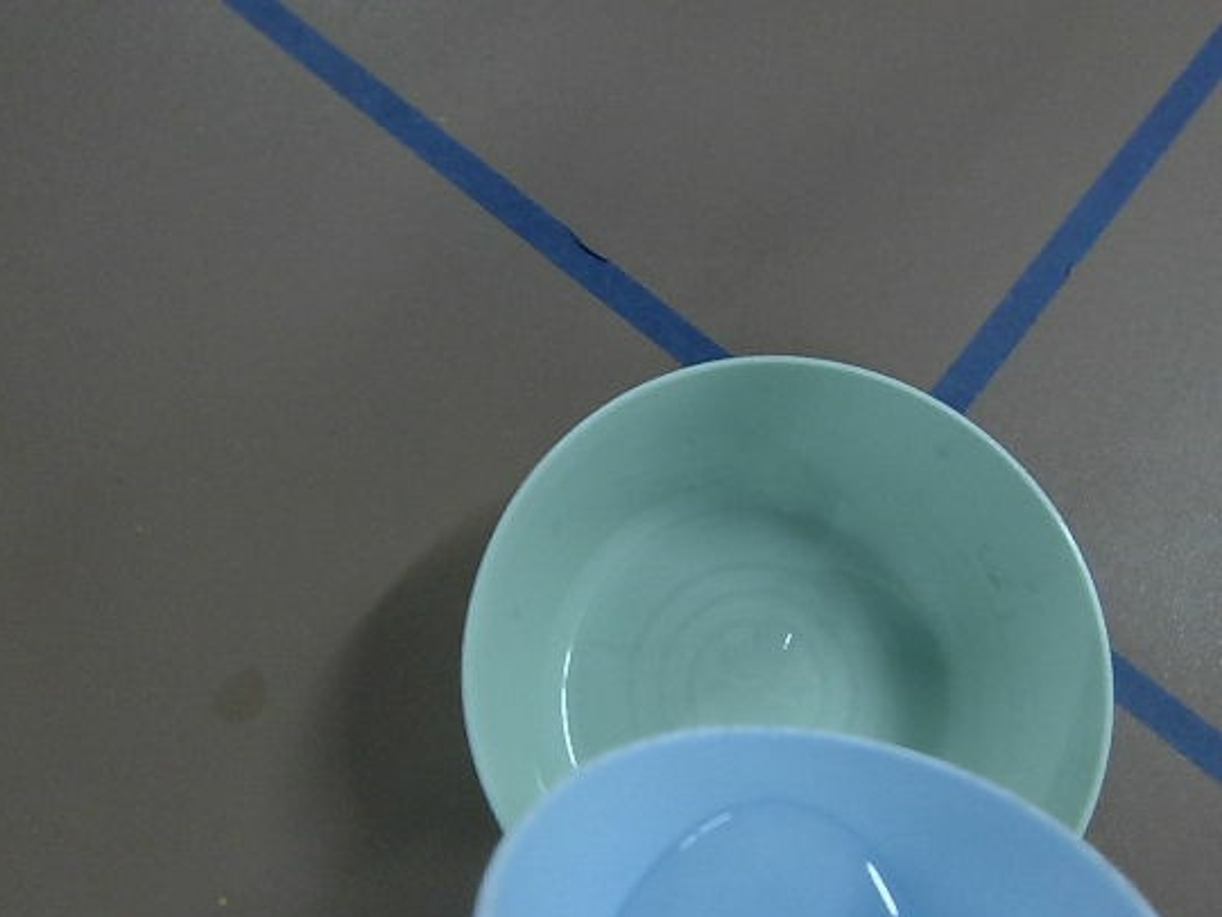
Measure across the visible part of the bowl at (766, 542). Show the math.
Actual size ≈ 11.6 cm
Edges: (474, 590), (1094, 592)
Size in the image = √((1094 − 474)² + (592 − 590)²) = 620 px
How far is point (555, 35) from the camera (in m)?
0.282
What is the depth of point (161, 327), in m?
0.250
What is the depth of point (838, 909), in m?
0.156
